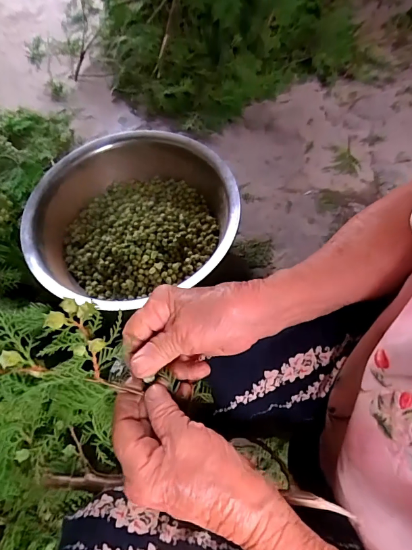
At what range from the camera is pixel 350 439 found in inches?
11.15

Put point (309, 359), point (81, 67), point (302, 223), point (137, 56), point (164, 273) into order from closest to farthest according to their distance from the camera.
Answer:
point (309, 359) < point (164, 273) < point (302, 223) < point (137, 56) < point (81, 67)

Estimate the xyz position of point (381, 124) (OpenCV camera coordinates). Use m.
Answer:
(0.486, -0.415, 1.037)

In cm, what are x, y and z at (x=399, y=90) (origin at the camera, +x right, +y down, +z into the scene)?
(57.2, -54.6, 111.1)

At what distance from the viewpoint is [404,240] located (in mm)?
298

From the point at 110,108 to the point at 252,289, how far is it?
106.3 centimetres

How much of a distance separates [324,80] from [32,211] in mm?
905

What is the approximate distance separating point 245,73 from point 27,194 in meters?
0.722

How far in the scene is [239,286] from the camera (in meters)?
0.297

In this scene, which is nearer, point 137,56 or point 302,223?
point 302,223

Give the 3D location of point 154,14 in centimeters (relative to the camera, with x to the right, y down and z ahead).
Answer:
(-14.5, -72.9, 105.2)

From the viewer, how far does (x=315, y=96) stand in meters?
1.104

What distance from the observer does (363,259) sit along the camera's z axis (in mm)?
301

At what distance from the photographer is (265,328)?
0.995ft

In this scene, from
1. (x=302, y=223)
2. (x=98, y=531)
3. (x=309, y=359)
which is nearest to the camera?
(x=98, y=531)

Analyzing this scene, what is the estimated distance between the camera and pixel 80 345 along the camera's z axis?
0.267 m

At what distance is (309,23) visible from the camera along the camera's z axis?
1142mm

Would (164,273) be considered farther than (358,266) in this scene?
Yes

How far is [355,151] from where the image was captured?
100.2 centimetres

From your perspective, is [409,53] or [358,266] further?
[409,53]

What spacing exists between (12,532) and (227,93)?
1.108 m

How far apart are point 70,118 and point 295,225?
736 mm

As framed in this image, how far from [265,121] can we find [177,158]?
12.91 inches
